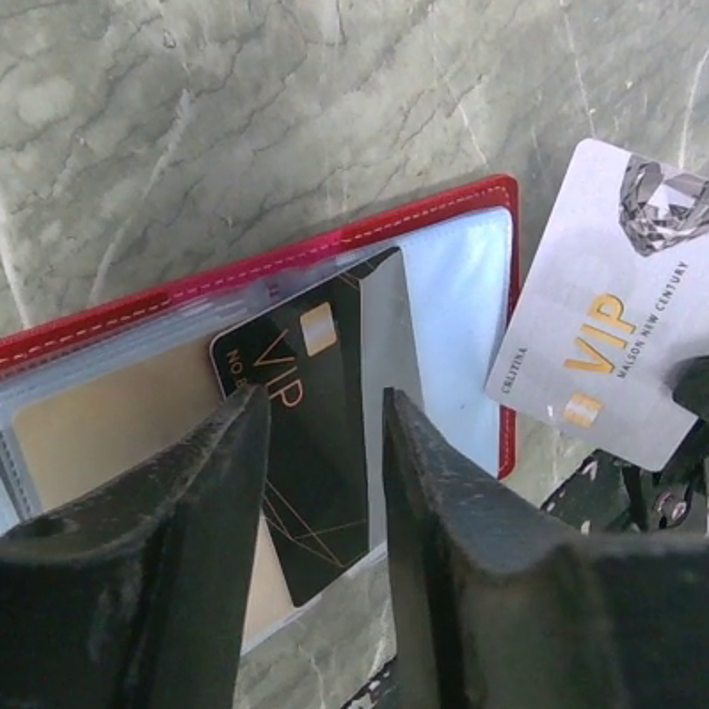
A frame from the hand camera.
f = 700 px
If the image were flipped vertically, which would be further left, the silver-white credit card at (638,299) or the black credit card at (292,334)?
the black credit card

If the black credit card at (292,334) were shoved sideways into the silver-white credit card at (638,299), which side of the black credit card at (292,334) would take the hit, right or left, as the camera sees it?
right

